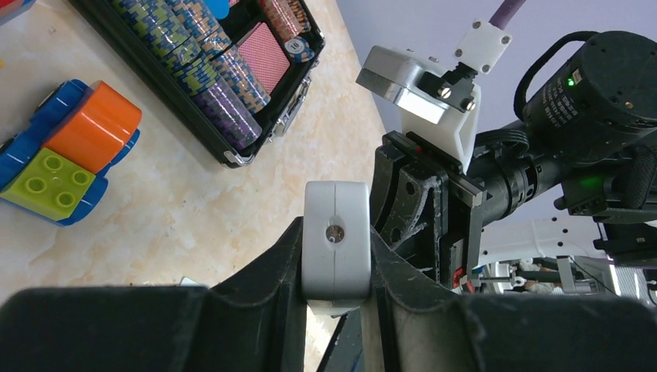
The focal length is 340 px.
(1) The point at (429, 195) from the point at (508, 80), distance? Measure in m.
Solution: 0.640 m.
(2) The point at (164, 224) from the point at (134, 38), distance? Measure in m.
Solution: 0.153 m.
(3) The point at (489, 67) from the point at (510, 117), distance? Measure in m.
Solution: 0.678 m.
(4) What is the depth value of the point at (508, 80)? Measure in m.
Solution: 0.697 m.
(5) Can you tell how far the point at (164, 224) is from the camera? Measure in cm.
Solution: 29.3 cm.
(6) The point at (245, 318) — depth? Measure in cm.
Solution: 4.5 cm.
